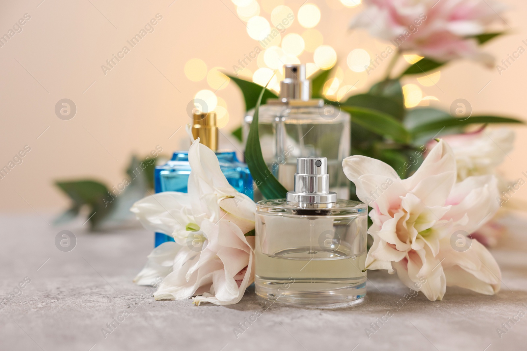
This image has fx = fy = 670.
how far is it the clear glass perfume bottle at 310,243 to the green leaf at 445,120
[cm]
roughly 19.8 cm
The blue perfume bottle at 182,166 — depth in cm?
roughly 45.1 cm
For my depth test, please say which of the green leaf at 445,120 and the white lily flower at 200,236 is the farther object.
the green leaf
What is the depth value of the gold perfume cap at 205,129 in cm?
roughly 44.7 cm
I want to know how far the perfume bottle cap at 311,183 is from the camera. [cm]
roughly 39.5 cm
i need the depth for the clear glass perfume bottle at 310,243
[cm]
roughly 39.4 cm
